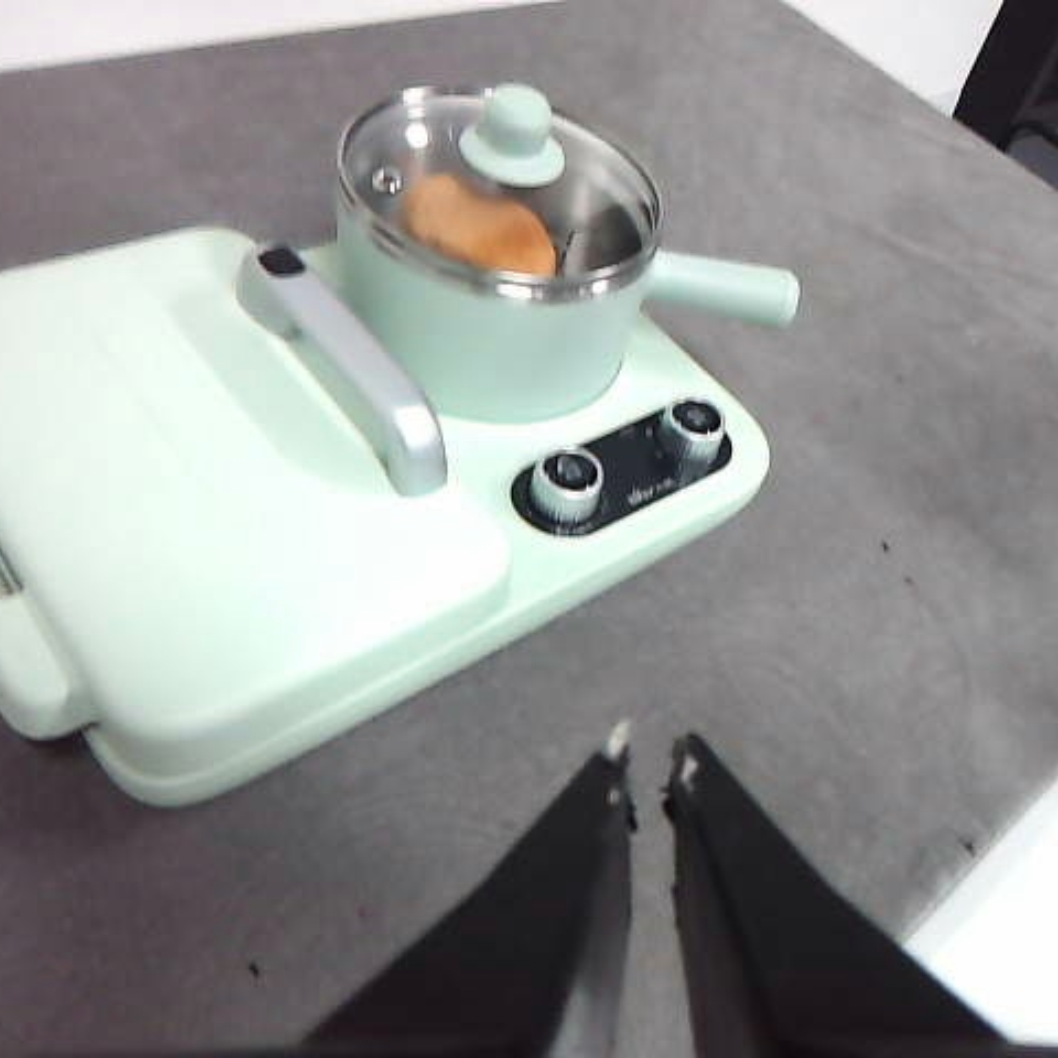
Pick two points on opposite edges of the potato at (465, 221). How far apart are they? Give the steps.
Physical size ~ 7.7 cm
Opposite edges: (402, 194), (558, 262)
Size in pixels = sqrt((558 - 402)**2 + (262 - 194)**2) = 170 px
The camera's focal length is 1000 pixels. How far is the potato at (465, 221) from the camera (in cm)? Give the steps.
Distance from the camera = focal length * physical size / size in pixels = 1000 * 7.7 / 170 = 45.3 cm
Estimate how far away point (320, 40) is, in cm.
80.5
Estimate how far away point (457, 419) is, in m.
0.50
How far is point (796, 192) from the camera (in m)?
0.84
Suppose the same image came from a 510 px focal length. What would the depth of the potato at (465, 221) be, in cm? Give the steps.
Distance from the camera = focal length * physical size / size in pixels = 510 * 7.7 / 170 = 23.1 cm
